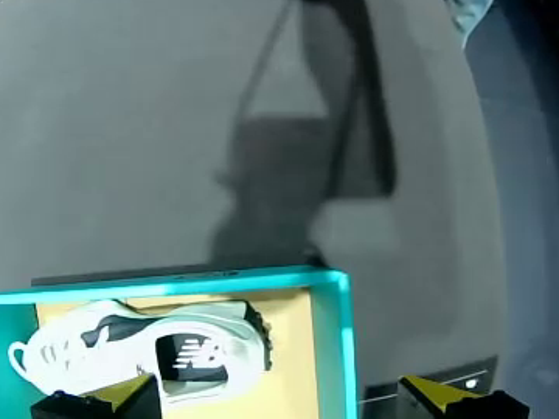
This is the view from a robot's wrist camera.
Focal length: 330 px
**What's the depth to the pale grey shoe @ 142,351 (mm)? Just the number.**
243

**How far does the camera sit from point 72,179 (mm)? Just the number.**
363

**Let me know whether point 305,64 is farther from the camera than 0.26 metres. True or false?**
True.

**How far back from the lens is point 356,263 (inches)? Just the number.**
14.6

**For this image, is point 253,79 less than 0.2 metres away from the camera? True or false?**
False.

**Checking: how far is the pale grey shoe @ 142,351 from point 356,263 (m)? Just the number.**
0.249

